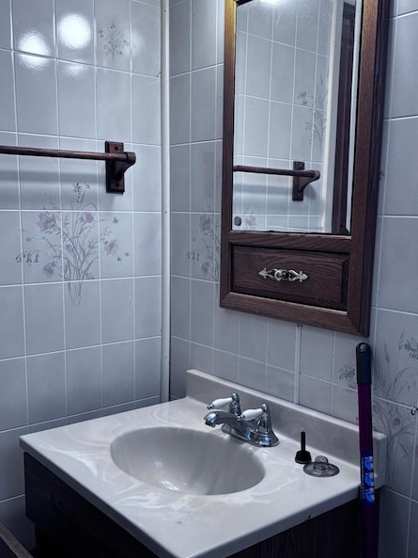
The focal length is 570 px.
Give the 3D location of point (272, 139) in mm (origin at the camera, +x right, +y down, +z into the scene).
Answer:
(156, -338, 1405)

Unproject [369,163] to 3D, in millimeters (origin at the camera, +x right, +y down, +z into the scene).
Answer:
(320, -229, 1137)

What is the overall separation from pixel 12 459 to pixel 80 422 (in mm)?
212

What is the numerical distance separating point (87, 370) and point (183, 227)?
0.50 m

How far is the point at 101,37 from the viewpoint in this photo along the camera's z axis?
160 cm

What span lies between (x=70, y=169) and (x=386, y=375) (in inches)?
38.6

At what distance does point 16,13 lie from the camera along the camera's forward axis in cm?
146

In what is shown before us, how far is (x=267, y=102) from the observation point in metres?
1.41

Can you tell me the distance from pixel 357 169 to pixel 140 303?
837mm

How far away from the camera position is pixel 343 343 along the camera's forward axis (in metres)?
1.25

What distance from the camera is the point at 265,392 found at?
1.47 metres

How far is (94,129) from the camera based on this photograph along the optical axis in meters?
1.61

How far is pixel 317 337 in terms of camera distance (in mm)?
1309

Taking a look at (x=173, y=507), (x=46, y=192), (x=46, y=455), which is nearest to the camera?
(x=173, y=507)

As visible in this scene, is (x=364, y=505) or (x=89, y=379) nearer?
(x=364, y=505)

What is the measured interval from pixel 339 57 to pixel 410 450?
0.82 m

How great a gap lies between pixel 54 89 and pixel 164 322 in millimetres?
731

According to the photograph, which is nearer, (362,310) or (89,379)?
(362,310)

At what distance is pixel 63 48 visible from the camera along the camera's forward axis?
1.54 m

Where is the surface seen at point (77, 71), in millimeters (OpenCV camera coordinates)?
(-349, -551, 1563)

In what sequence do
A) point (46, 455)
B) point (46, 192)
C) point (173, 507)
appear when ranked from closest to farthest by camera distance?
point (173, 507), point (46, 455), point (46, 192)

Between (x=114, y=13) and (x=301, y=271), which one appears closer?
(x=301, y=271)

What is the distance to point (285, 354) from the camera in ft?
4.58
